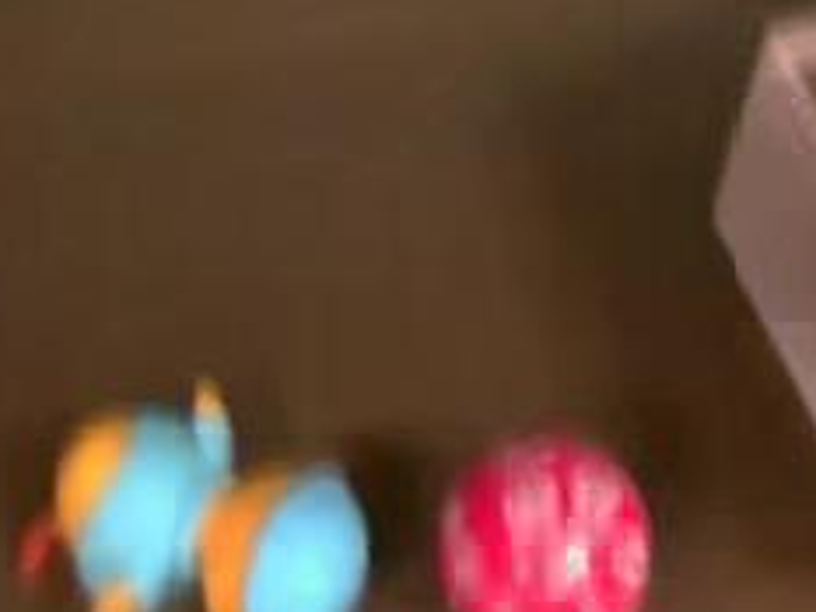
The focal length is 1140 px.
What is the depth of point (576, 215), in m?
0.472
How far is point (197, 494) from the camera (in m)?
0.359
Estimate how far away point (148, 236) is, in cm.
47.5
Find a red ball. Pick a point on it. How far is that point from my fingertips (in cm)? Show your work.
Where the fingertips would meet: pixel (393, 573), depth ≈ 9.5 cm
Red ball: pixel (544, 529), depth ≈ 33.0 cm
Ahead = object depth - fingertip depth = 33.0 - 9.5 = 23.5 cm
Right of the fingertips ≈ 4.1 cm
Down from the fingertips ≈ 7.0 cm
Total distance = √(ahead² + right² + down²) = √(23.5² + 4.1² + 7.0²) = 24.9 cm
